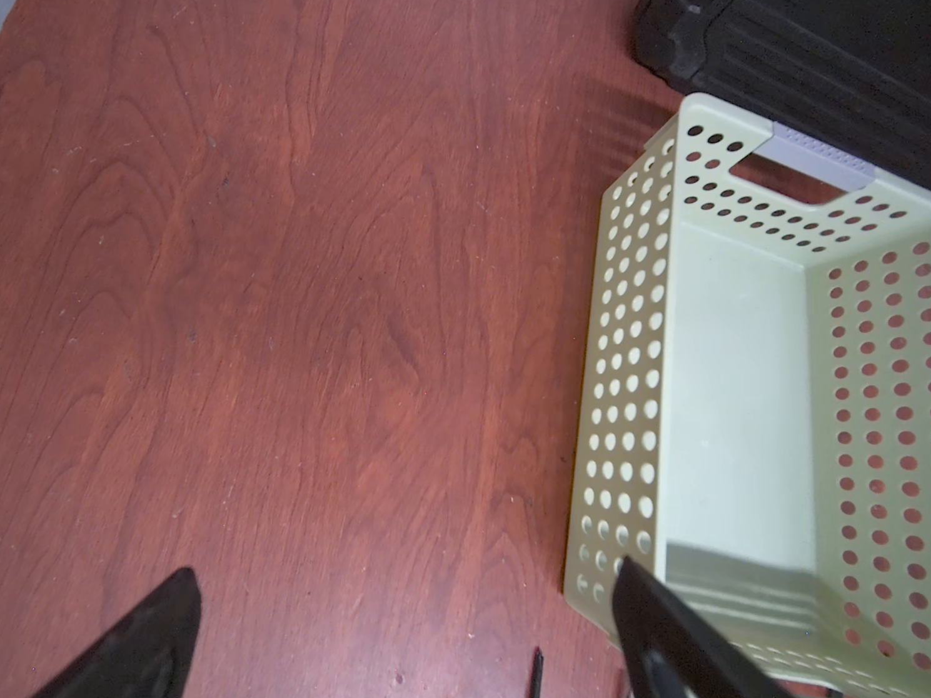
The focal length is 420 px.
the pale green perforated plastic bin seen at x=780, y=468 camera distance	29.9 cm
lateral move to align with the pale green perforated plastic bin	right by 26.2 cm
